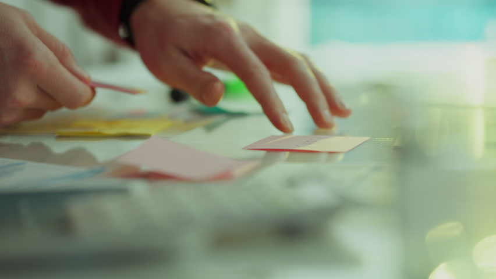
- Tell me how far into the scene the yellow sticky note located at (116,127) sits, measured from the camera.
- 53.5 cm
